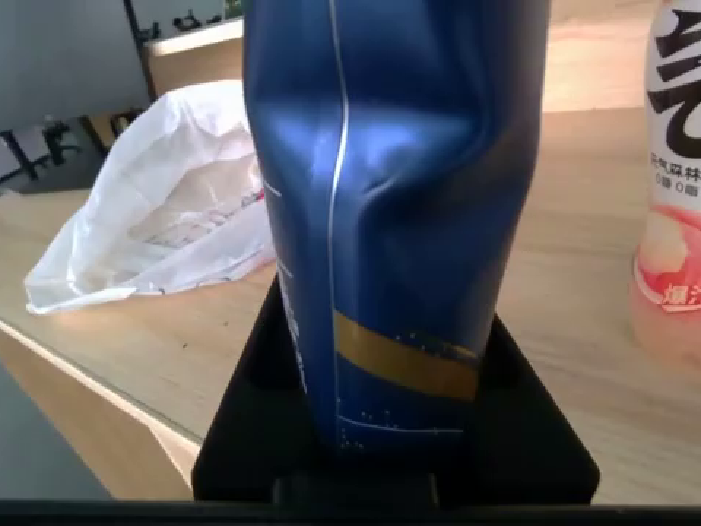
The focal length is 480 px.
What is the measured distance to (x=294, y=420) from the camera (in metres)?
0.073

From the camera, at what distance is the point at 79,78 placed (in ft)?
2.656

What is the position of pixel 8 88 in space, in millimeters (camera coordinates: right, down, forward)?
(-684, -349, 917)

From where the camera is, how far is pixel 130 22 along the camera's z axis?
0.695 m

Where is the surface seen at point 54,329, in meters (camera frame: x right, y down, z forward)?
(-0.275, 0.062, 0.428)

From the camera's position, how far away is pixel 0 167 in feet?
4.463

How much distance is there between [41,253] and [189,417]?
46.8 centimetres

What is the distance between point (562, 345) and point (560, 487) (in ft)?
0.725

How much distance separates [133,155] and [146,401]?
0.347 m

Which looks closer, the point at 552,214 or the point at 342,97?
the point at 342,97

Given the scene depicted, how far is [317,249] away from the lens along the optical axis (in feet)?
0.178

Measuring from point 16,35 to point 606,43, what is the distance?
3.120ft

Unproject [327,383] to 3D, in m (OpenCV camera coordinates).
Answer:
(-0.003, 0.016, 0.064)

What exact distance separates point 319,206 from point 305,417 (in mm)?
37

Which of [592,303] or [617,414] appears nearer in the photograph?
[617,414]

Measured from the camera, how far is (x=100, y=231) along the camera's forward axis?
19.40 inches

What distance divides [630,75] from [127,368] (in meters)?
0.540

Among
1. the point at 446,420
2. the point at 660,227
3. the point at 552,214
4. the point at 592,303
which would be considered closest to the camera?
the point at 446,420

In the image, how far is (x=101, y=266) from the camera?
0.464m

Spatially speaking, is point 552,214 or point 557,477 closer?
point 557,477

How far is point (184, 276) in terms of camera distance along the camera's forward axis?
400mm

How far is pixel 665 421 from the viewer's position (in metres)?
0.219

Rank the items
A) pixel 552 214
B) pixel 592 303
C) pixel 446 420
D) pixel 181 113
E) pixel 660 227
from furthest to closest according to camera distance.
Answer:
1. pixel 181 113
2. pixel 552 214
3. pixel 592 303
4. pixel 660 227
5. pixel 446 420
